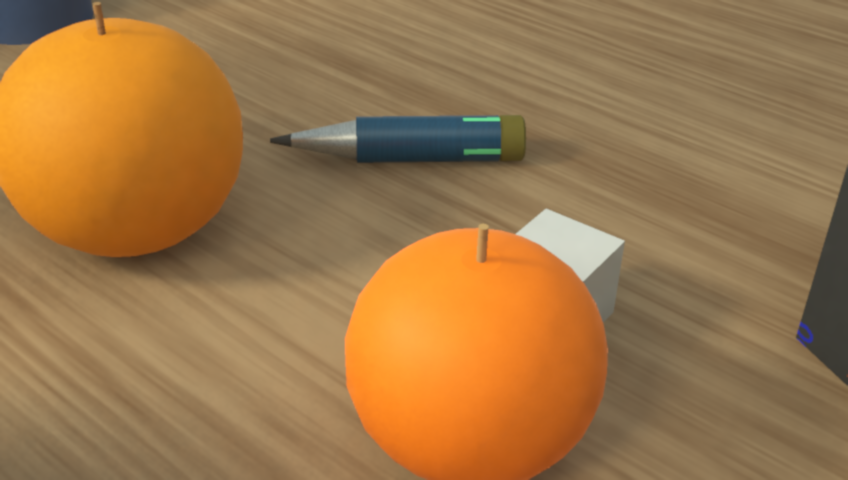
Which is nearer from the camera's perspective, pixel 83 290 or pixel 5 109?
pixel 5 109

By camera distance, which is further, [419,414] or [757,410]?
[757,410]

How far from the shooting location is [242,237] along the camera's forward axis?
37.7 centimetres

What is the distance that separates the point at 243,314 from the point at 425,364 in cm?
11.1

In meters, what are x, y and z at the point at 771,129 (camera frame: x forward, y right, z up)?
(0.448, 0.148, 0.047)

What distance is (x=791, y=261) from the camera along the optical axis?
0.372 metres

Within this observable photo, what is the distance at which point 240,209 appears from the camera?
0.392 meters

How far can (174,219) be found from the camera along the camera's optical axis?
339mm

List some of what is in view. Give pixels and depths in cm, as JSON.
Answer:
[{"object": "marker", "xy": [417, 139], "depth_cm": 40.9}]

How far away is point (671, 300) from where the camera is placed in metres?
0.353

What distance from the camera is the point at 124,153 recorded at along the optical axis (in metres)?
0.320

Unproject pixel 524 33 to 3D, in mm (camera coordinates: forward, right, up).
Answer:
(522, 50, 102)

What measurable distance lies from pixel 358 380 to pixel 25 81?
0.149 metres

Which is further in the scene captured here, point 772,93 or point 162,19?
point 162,19

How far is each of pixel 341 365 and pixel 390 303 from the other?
7.0cm

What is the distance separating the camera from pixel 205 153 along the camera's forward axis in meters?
0.336

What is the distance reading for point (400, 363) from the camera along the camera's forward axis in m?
0.252
